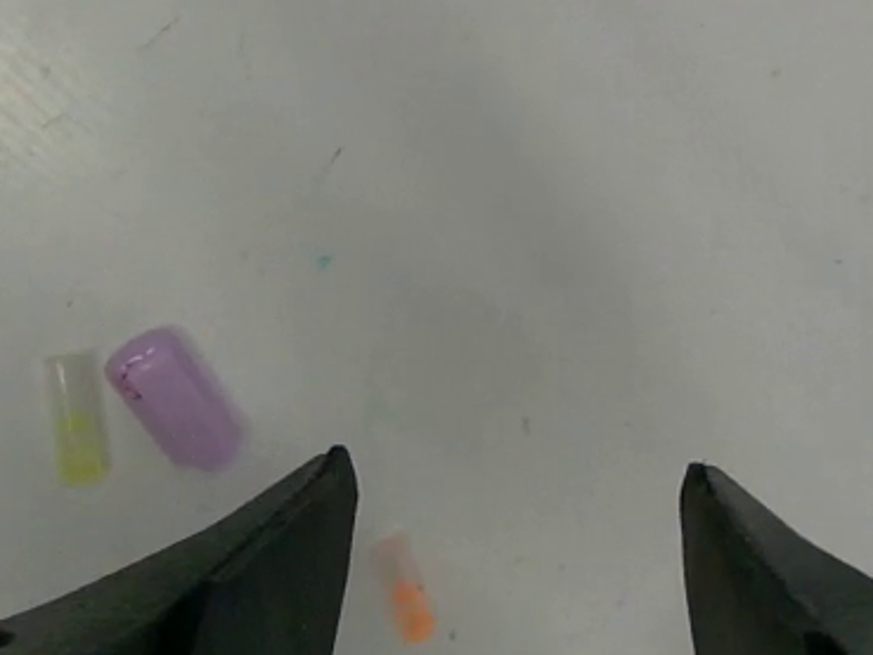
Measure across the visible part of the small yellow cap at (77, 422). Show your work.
Actual size ≈ 4.1 cm
Endpoints: (69, 356), (85, 485)
Size in the image = √((85 - 69)² + (485 - 356)²) = 130 px
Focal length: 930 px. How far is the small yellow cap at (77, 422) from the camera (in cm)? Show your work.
Depth = focal length × actual size / size in the image = 930 × 4.1 / 130 = 29.3 cm
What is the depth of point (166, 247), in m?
0.295
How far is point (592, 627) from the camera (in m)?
0.401
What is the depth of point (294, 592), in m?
0.115
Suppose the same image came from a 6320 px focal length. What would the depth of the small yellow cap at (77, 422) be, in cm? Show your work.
Depth = focal length × actual size / size in the image = 6320 × 4.1 / 130 = 199.3 cm
